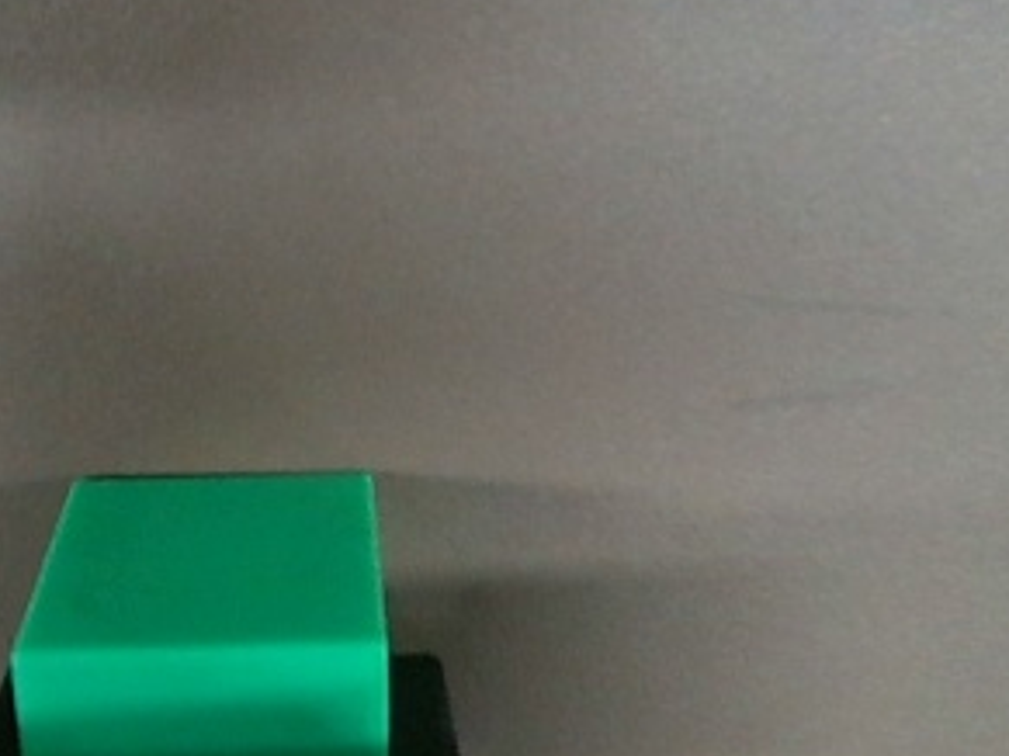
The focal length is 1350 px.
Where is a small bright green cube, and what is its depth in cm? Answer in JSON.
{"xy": [202, 657], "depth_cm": 12.3}
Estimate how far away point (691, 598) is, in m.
0.157
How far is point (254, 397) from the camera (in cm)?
15.1
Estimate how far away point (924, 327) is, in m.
0.146
